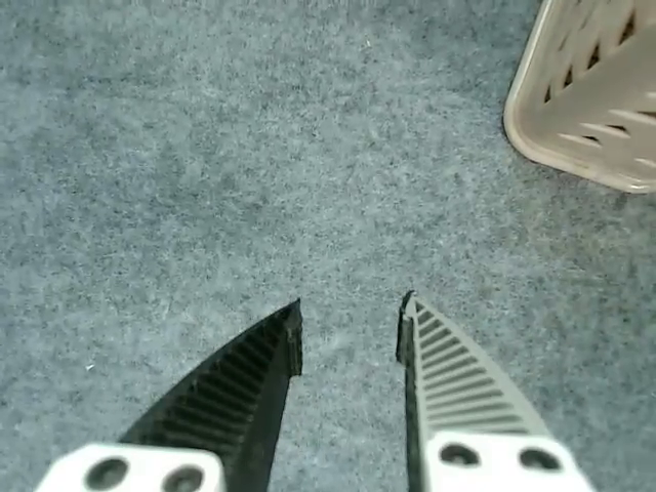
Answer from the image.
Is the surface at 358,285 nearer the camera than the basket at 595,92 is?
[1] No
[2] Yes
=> [1]
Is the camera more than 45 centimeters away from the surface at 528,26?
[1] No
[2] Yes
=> [1]
